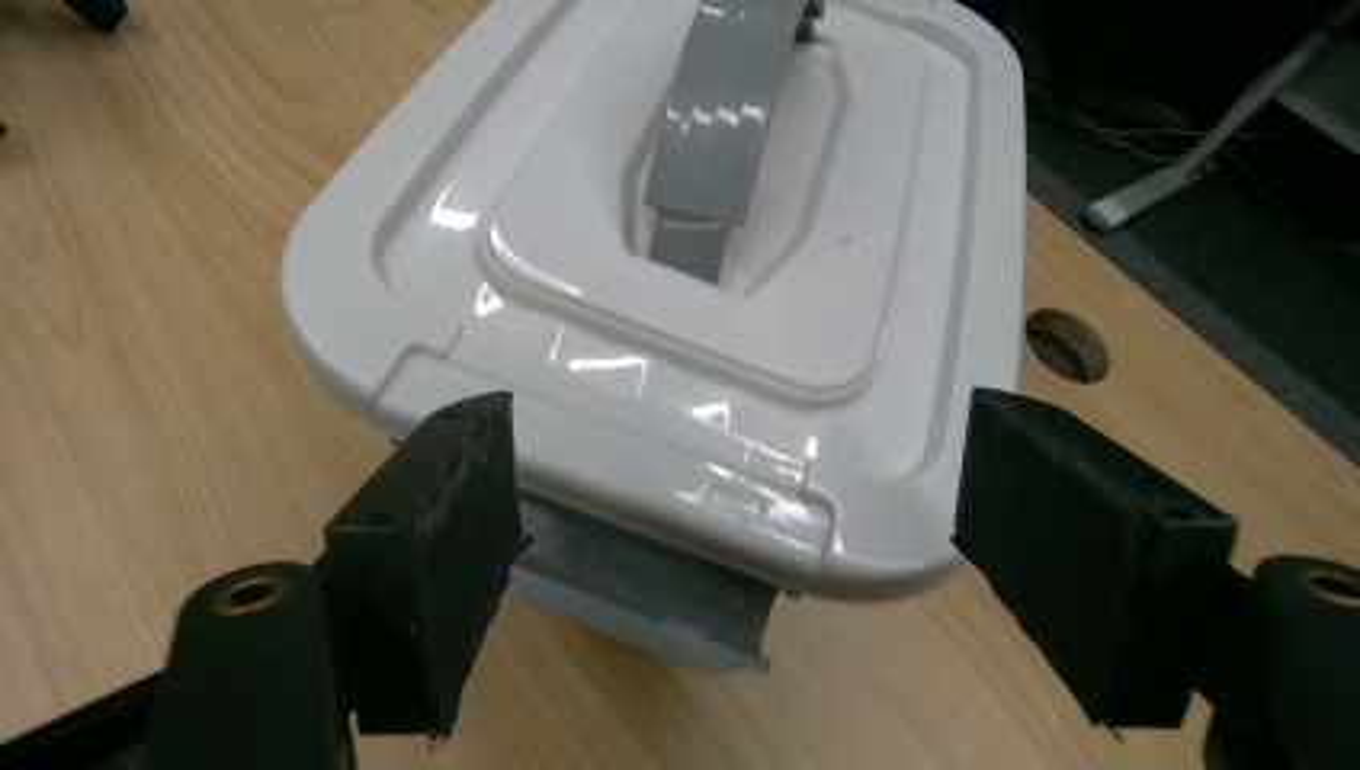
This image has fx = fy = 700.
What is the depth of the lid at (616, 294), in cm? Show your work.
Real size ≈ 17.6 cm
Opposite edges: (283, 290), (1017, 301)
Size in pixels = √((1017 - 283)² + (301 - 290)²) = 734 px
Distance from the camera = focal length × real size / size in pixels = 700 × 17.6 / 734 = 16.8 cm
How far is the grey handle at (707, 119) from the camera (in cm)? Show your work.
Real size ≈ 2.5 cm
Opposite edges: (665, 103), (761, 140)
Size in pixels = √((761 - 665)² + (140 - 103)²) = 103 px
Distance from the camera = focal length × real size / size in pixels = 700 × 2.5 / 103 = 17.0 cm
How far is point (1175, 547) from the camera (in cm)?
6.5
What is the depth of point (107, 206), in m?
0.30
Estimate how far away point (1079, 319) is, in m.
0.39
